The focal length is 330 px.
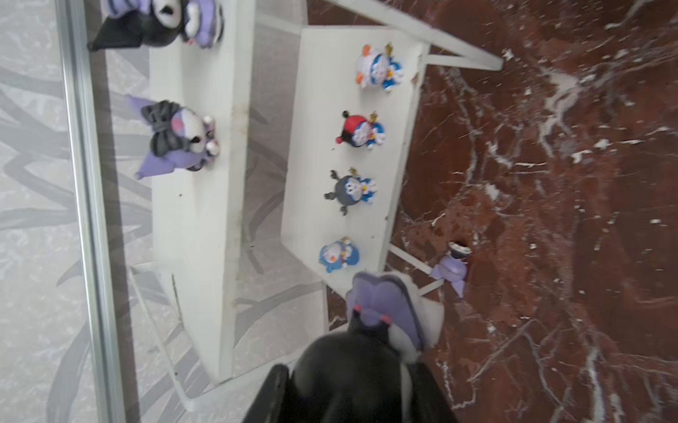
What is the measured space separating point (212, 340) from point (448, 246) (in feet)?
1.109

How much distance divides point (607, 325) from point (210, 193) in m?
0.412

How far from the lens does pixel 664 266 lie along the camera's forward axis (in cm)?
30.0

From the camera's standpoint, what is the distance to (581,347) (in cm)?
36.2

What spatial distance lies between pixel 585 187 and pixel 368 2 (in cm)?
29.2

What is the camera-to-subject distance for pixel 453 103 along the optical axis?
442mm

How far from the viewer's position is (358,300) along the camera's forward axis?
0.100 metres

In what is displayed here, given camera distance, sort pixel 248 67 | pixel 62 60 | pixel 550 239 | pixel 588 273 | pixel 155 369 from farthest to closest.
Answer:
pixel 155 369, pixel 62 60, pixel 550 239, pixel 588 273, pixel 248 67

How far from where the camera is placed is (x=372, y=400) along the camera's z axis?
0.076 metres

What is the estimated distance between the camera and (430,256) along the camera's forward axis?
501 mm

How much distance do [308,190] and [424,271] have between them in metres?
0.220

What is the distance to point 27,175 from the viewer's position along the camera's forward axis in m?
0.446

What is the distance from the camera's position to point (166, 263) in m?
0.353

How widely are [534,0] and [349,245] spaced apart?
0.336 meters

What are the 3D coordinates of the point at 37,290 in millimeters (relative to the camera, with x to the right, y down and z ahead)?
(-400, 97, 457)

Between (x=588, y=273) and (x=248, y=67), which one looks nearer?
(x=248, y=67)

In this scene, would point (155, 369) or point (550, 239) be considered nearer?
point (550, 239)

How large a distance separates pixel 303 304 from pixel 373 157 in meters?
0.471

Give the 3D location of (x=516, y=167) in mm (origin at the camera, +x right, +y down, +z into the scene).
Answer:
(218, -51, 390)

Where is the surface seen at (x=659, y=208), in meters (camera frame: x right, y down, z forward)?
(0.305, -0.003, 0.298)

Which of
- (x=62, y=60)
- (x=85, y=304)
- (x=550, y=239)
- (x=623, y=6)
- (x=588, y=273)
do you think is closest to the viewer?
(x=623, y=6)

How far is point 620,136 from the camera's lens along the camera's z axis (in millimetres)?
312
